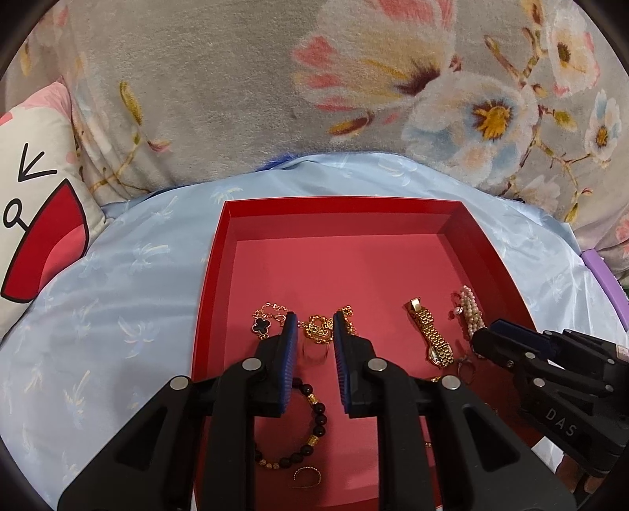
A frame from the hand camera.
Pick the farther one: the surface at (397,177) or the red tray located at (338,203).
surface at (397,177)
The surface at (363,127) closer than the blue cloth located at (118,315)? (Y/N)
N
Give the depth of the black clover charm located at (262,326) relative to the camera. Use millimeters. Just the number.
173
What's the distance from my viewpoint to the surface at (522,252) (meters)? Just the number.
0.24
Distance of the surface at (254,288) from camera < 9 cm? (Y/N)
N
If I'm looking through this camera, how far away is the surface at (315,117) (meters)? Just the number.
0.26
